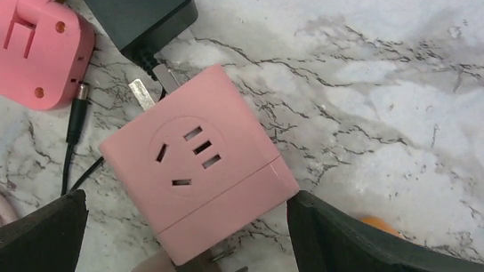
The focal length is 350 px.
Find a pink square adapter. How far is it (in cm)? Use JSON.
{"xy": [196, 162], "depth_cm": 13.4}
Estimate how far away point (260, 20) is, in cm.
18.4
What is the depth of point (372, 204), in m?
0.184
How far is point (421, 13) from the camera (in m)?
0.175
